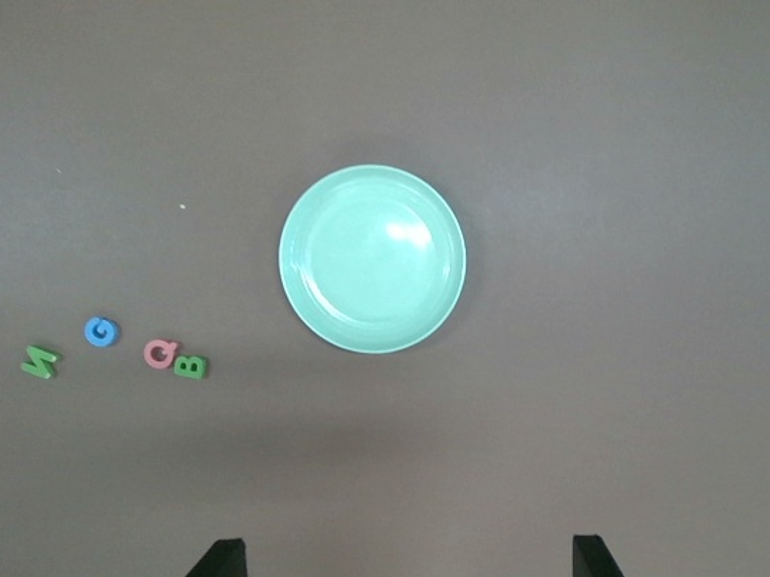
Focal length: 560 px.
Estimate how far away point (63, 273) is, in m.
0.603
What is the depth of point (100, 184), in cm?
59.2
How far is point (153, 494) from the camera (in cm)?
64.1
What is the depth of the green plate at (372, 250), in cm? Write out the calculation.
True size ≈ 19.8 cm
Edge pixels: (372, 166), (372, 352)
Size in the image = 352 − 166 = 186 px
Depth = focal length × true size ÷ size in the image = 560 × 19.8 ÷ 186 = 59.6 cm
